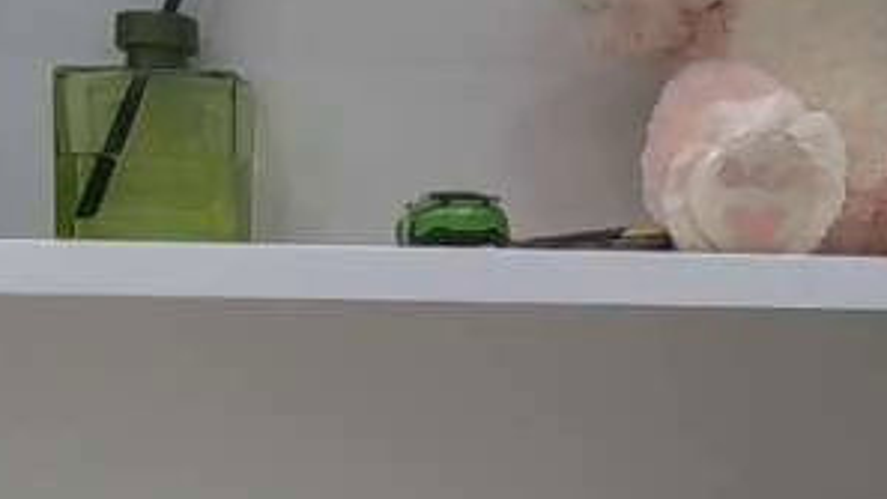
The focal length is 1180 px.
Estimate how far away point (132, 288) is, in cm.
38.5
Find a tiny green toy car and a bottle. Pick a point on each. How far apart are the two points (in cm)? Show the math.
Tiny green toy car: pixel (452, 216), depth: about 45.1 cm
Bottle: pixel (180, 180), depth: about 58.2 cm
Offset in the image plane: about 14.8 cm
Depth offset = 58.2 - 45.1 = 13.1 cm
Total distance = sqrt(offset in the image plane^2 + depth offset^2) = sqrt(14.8^2 + 13.1^2) = 19.8 cm
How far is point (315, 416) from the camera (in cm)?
63.0
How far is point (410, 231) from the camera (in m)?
0.461
